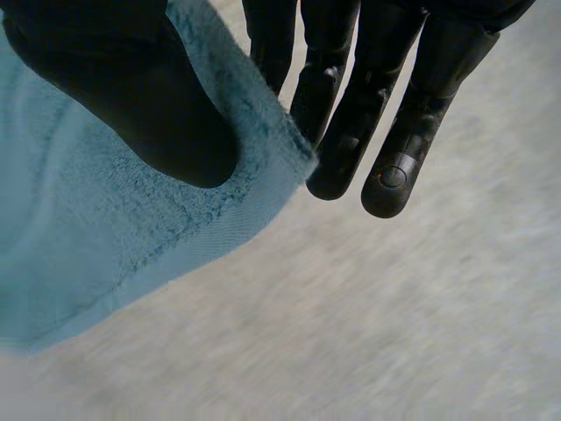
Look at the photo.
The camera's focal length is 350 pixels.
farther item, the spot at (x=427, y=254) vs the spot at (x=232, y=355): spot at (x=427, y=254)
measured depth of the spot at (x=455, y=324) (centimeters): 68.9
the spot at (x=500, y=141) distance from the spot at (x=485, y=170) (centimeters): 7.7
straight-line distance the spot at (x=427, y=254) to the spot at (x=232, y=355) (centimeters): 42.2
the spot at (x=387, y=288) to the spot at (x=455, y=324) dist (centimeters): 16.6
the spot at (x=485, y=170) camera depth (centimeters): 73.1
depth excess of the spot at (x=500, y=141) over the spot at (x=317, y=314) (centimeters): 10.6
